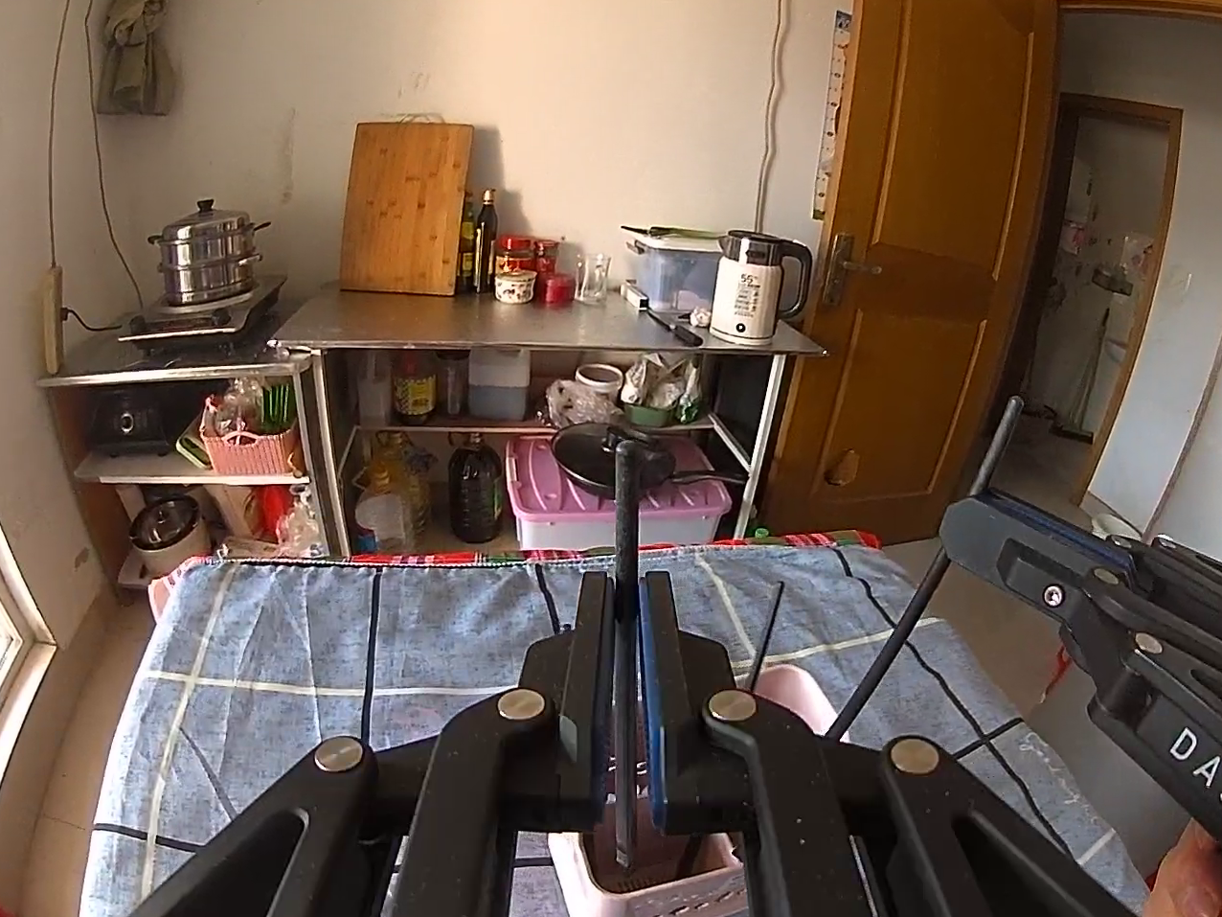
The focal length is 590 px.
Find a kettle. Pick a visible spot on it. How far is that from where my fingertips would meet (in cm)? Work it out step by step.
Where the fingertips would meet: at (629, 590), depth: about 13.1 cm
Kettle: at (745, 308), depth: about 123.4 cm
Forward = object depth - fingertip depth = 123.4 - 13.1 = 110.3 cm
Right of the fingertips: about 24.9 cm
Down from the fingertips: about -31.1 cm
Total distance = sqrt(forward^2 + right^2 + down^2) = sqrt(110.3^2 + 24.9^2 + (-31.1)^2) = 117.3 cm
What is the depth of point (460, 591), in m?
0.519
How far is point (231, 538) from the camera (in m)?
1.335
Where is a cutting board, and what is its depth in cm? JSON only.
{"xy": [405, 195], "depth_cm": 129.9}
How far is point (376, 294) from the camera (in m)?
1.343
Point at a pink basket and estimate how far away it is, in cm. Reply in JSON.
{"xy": [245, 450], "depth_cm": 106.0}
